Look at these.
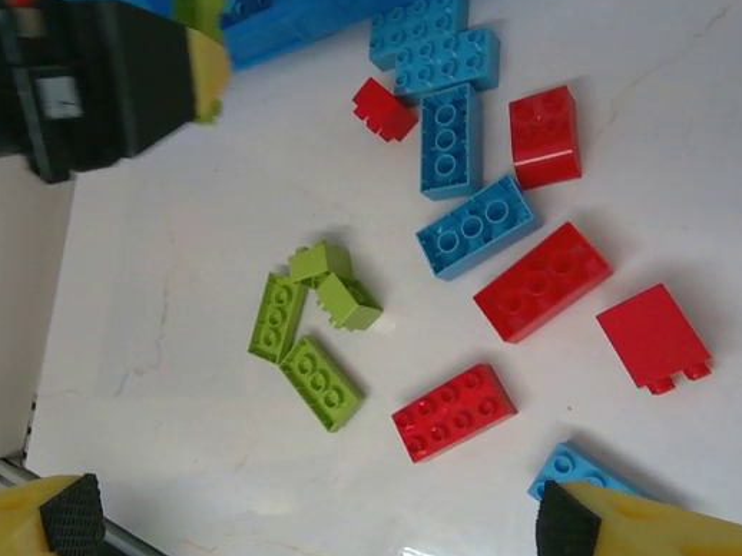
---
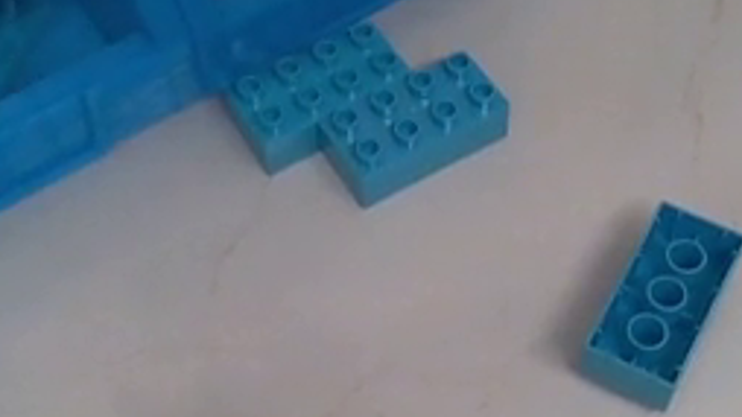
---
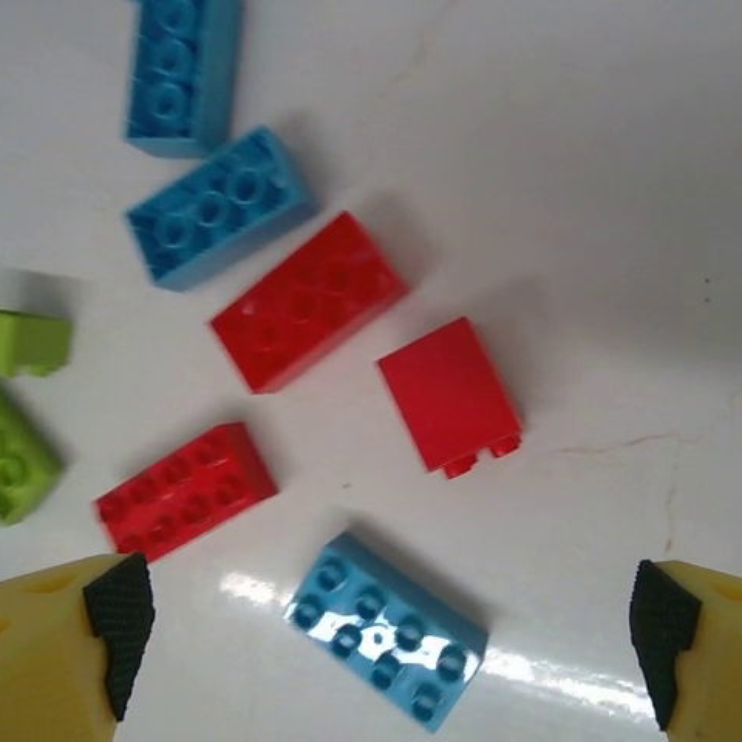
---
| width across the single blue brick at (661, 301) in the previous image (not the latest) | 1.2 inches. |
